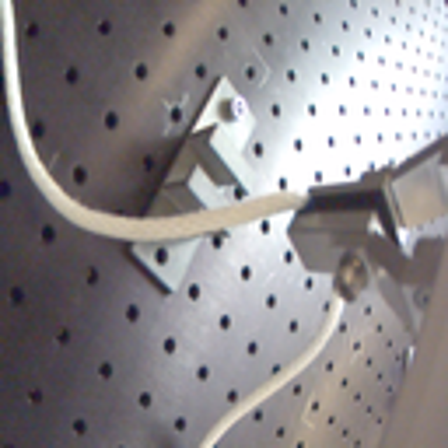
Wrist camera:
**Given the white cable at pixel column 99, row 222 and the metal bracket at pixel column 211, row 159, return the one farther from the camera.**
The metal bracket

